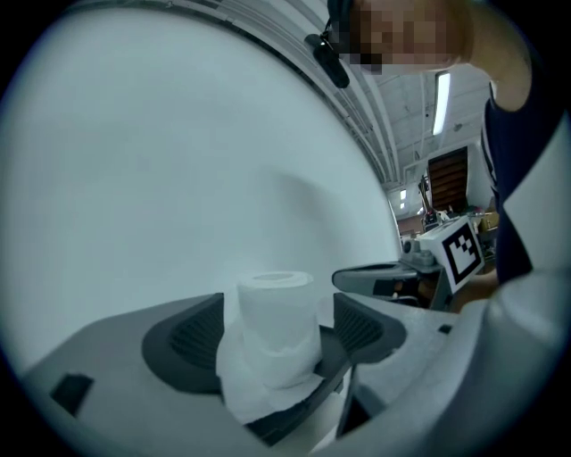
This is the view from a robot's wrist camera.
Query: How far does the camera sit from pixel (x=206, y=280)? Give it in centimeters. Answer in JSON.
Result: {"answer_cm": 11.8}
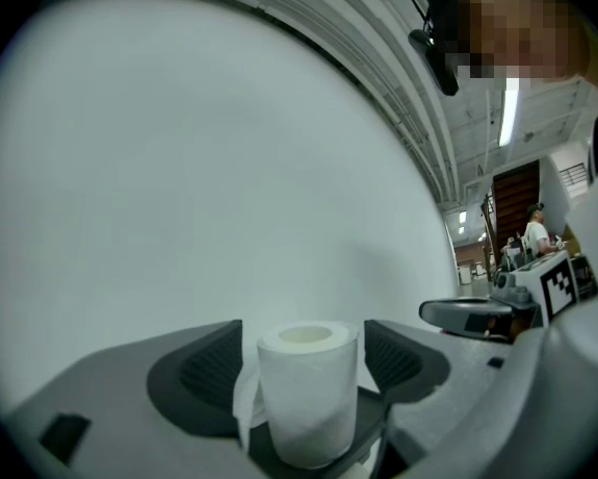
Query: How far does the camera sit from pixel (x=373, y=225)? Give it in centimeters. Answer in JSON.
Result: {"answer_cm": 30.7}
